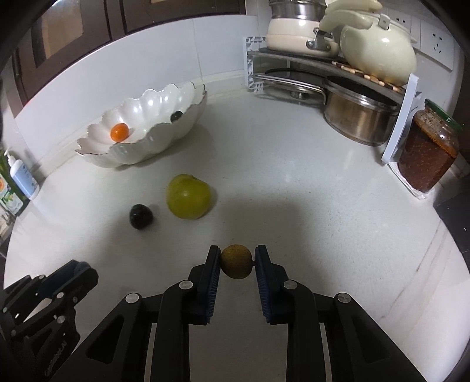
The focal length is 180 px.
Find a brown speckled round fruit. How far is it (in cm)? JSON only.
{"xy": [235, 257], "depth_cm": 10.9}
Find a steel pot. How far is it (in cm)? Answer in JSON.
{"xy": [358, 112], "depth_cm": 23.3}
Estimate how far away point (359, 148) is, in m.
0.266
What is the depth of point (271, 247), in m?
0.172
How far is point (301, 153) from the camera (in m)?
0.258
